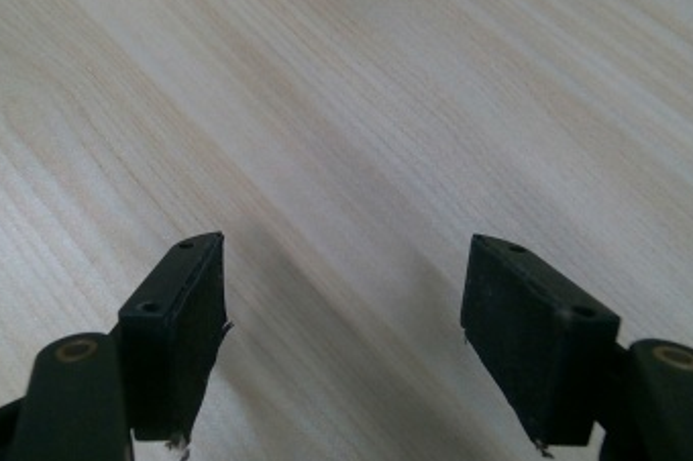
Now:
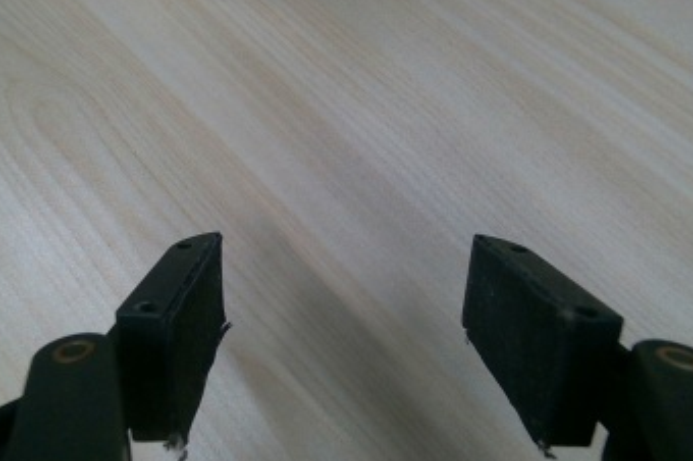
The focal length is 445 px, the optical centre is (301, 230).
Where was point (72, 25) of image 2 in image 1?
[46, 8]
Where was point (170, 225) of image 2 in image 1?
[159, 240]
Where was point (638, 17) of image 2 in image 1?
[680, 11]
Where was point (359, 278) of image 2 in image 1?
[369, 301]
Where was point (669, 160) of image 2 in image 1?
out of view
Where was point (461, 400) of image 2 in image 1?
[478, 436]
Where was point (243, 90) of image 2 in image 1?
[241, 88]
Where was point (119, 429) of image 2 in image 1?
on the gripper
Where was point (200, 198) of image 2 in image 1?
[193, 210]
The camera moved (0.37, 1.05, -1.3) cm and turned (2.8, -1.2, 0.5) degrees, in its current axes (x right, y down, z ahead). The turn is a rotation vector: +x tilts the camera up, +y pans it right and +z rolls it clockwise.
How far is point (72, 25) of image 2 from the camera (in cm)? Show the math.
In image 1: (46, 8)
Lens distortion: small
Without the rotation = (46, 8) rotated by (-2.8, 1.2, -0.5) degrees = (62, 39)
Parallax in y = 39 − 25 = 14 px
Pixels from centre = 39 − 230 = -191 px
Depth = (focal length × move down − pixels from centre × move ahead) ÷ parallax = (445 × 1.05 − (-191) × (-1.3)) ÷ 14 = (467.25 − 248.3) ÷ 14 = 218.95 ÷ 14 = 15.6 cm
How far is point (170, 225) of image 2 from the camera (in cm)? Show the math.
In image 1: (159, 240)
Lens distortion: small
Without the rotation = (159, 240) rotated by (-2.8, 1.2, -0.5) degrees = (169, 263)
Parallax in y = 263 − 225 = 38 px
Pixels from centre = 263 − 230 = 33 px
Depth = (focal length × move down − pixels from centre × move ahead) ÷ parallax = (445 × 1.05 − 33 × (-1.3)) ÷ 38 = (467.25 − (-42.9)) ÷ 38 = 510.15 ÷ 38 = 13.4 cm
